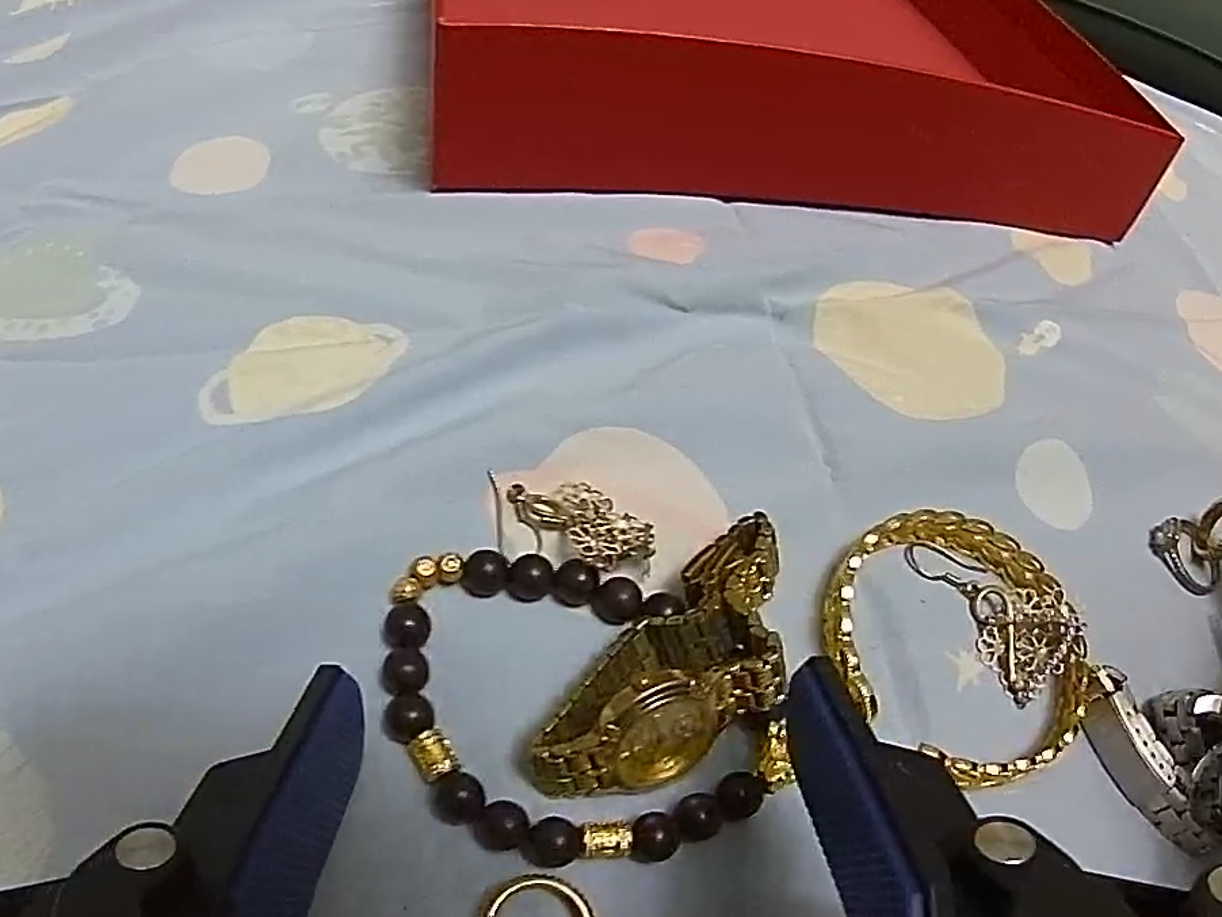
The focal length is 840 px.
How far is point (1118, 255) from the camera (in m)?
0.248
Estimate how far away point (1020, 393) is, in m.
0.195
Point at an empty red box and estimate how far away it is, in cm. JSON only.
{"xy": [766, 77], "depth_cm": 19.2}
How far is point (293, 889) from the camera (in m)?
0.084
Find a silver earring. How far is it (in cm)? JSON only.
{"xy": [596, 524], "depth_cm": 15.6}
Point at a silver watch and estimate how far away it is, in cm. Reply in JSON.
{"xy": [1172, 755], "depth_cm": 14.0}
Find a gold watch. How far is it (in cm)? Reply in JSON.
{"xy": [671, 687], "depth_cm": 12.4}
